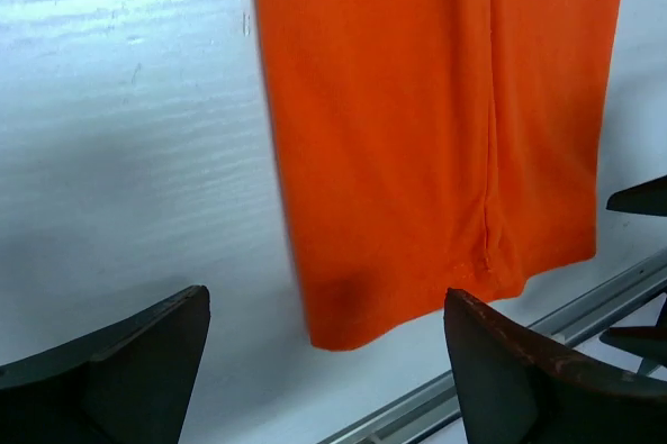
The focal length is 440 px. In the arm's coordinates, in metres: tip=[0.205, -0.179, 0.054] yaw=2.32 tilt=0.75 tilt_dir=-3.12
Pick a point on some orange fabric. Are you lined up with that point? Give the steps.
Orange fabric: at (436, 98)
Going straight down, the gripper lands at: (274, 259)
Gap right in the picture ≈ 0.078 m
Gap up in the picture ≈ 0.063 m
Picture right, in the arm's axes = (cos(yaw), sin(yaw)) = (cos(2.32), sin(2.32)) = (-0.681, 0.732)
Picture up, in the arm's axes = (-sin(yaw), cos(yaw)) = (-0.732, -0.681)
Move = gap right × picture right + gap up × picture up = 0.078 × (-0.681, 0.732) + 0.063 × (-0.732, -0.681) = (-0.099, 0.014) m
New position = tip + move = (0.205, -0.179) + (-0.099, 0.014) = (0.106, -0.165) m
Length of the move = √((-0.099)² + 0.014²) = 0.100 m
Lined up (within 0.02 m)? 0.100 ≥ 0.02, so no
